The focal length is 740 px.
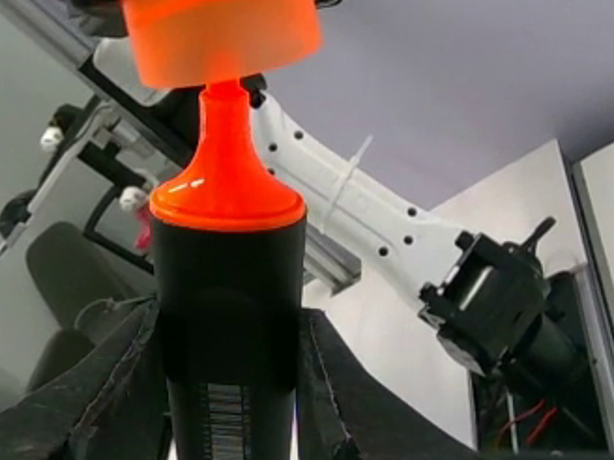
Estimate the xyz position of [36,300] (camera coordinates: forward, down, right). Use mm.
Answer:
(2783, 272, -1049)

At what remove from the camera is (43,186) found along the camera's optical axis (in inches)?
34.45

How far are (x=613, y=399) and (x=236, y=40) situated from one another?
52.7cm

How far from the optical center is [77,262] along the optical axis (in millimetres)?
2766

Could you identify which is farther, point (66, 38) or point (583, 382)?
point (66, 38)

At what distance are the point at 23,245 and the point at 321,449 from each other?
9.653 feet

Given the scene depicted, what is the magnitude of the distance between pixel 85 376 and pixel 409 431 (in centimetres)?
4.5

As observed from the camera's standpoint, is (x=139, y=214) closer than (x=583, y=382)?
No

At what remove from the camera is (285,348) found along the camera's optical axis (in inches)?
5.41

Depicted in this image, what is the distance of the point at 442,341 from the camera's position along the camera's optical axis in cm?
54.0

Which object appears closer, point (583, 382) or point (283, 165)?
point (283, 165)

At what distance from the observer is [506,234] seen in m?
0.76

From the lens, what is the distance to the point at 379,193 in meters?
0.54

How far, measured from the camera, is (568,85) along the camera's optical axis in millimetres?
757

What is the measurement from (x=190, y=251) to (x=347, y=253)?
0.80m

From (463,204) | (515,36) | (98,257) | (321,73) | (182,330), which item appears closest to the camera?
(182,330)

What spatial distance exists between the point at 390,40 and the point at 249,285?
2.177 feet

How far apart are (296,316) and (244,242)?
1.9cm

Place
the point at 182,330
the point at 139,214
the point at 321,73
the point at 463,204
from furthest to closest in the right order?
the point at 139,214, the point at 463,204, the point at 321,73, the point at 182,330

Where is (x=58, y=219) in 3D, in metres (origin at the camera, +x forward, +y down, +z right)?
(2.757, -0.040, -0.950)

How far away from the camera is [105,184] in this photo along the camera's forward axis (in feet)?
8.67

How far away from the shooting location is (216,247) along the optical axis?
4.87 inches

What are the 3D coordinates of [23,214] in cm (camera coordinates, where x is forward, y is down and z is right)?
(91.1, -2.0, -36.0)
